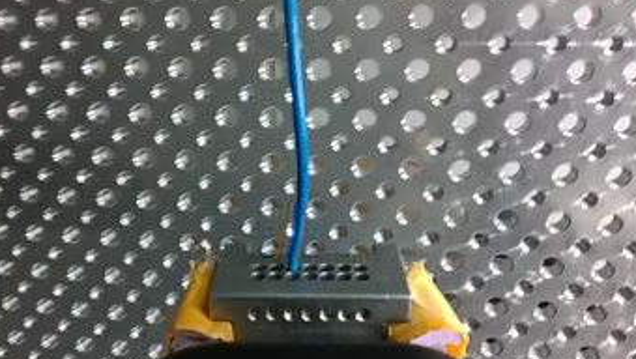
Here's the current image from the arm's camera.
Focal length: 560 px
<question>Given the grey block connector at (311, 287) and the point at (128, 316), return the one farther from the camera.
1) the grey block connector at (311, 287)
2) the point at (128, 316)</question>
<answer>2</answer>
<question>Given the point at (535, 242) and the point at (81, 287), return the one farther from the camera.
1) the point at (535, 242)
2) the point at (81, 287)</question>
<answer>2</answer>
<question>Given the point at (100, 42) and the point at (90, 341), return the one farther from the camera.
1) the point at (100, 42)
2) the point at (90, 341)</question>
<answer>2</answer>
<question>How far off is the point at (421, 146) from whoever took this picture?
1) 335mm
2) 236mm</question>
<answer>2</answer>
